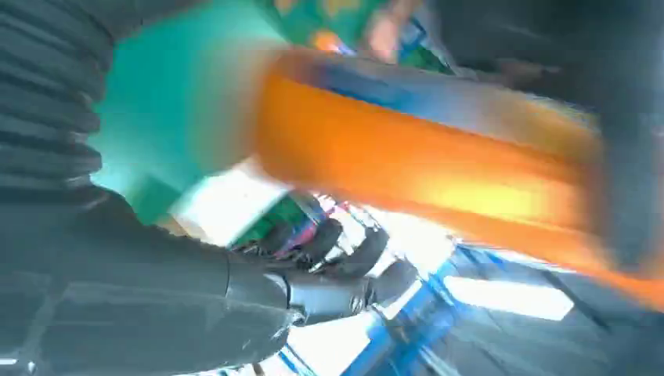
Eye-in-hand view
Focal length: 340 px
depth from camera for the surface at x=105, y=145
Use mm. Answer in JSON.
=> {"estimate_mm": 449}
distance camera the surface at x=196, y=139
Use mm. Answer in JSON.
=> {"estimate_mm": 612}
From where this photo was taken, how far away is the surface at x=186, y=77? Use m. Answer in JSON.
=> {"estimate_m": 0.476}
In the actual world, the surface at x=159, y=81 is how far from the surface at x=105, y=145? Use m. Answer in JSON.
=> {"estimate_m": 0.113}
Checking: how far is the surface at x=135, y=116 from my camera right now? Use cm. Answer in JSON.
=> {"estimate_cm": 45.5}
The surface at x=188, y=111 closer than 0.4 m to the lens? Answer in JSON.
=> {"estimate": false}
